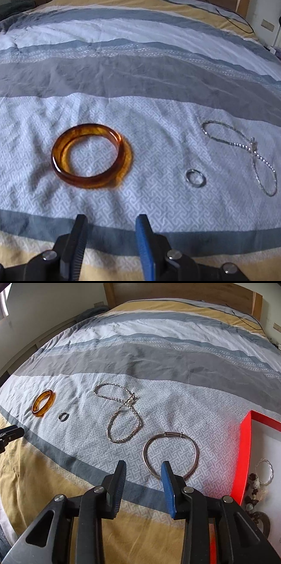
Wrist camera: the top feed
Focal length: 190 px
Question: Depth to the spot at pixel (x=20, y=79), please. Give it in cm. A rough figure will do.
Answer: 29 cm

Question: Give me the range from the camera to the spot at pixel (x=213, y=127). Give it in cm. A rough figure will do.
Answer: 25 cm

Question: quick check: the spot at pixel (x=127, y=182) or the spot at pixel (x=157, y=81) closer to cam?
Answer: the spot at pixel (x=127, y=182)

